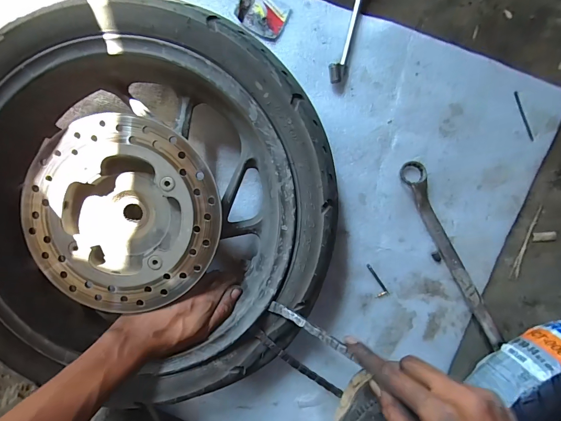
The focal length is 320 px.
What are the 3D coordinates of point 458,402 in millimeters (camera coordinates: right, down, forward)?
(137, 149, 264)

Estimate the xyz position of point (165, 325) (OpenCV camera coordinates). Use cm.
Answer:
(-13.0, 12.9, 34.8)

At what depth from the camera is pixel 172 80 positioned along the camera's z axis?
0.36 meters

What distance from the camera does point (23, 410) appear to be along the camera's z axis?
248 mm

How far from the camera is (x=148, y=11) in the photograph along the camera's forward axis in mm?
315

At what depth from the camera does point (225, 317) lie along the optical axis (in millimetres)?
381

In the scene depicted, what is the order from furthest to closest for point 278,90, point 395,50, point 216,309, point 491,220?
point 491,220
point 395,50
point 216,309
point 278,90

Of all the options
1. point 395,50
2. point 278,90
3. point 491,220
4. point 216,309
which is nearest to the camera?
point 278,90

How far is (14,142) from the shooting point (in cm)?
36.0

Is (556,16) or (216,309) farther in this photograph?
(556,16)

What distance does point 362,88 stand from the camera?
18.01 inches

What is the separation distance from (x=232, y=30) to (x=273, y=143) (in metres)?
0.12

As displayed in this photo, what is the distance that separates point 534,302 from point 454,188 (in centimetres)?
21.1

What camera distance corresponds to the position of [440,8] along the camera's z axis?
1.508ft

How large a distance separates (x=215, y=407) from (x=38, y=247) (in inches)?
13.53

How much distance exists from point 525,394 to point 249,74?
484 millimetres

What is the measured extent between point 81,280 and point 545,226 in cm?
62.7

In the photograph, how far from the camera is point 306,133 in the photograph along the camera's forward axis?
1.131ft

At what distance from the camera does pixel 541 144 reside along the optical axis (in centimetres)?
48.7

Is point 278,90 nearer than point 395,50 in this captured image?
Yes

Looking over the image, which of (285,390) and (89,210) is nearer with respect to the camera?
(89,210)

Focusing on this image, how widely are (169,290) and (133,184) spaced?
0.13 metres

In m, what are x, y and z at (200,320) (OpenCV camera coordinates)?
(-0.093, 0.127, 0.361)
